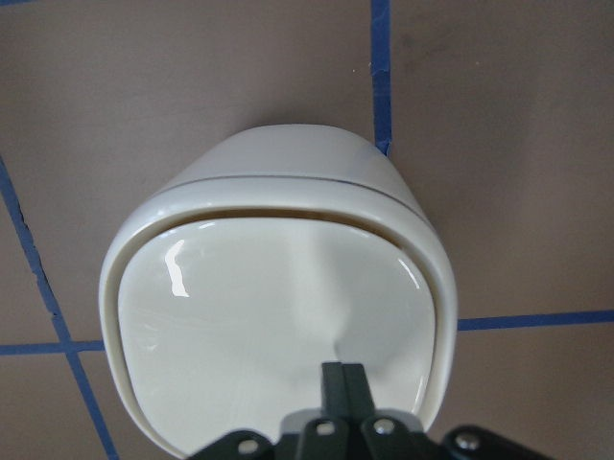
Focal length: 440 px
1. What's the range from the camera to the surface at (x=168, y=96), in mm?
257 mm
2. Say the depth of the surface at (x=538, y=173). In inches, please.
10.5 in
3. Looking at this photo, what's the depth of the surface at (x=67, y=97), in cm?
25.9 cm
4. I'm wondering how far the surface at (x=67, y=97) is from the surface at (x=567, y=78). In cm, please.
28.4 cm
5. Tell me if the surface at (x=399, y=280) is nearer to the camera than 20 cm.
yes
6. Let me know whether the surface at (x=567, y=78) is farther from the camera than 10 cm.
yes
